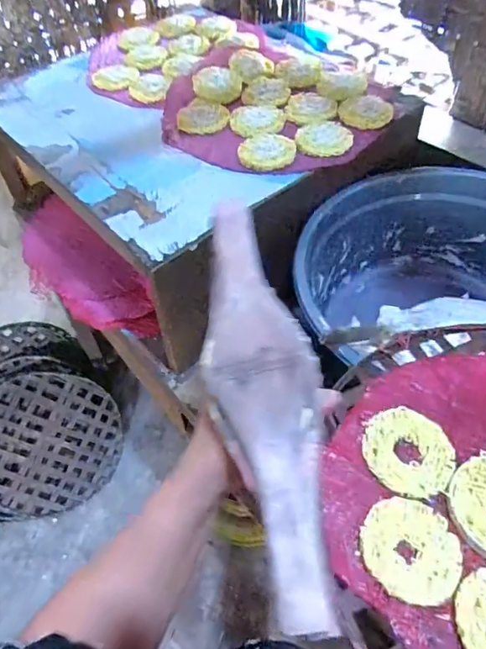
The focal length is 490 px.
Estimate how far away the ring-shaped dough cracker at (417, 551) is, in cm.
39.3
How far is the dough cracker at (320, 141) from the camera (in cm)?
70.9
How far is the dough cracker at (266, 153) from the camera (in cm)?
69.4
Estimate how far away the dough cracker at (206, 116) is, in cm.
76.7
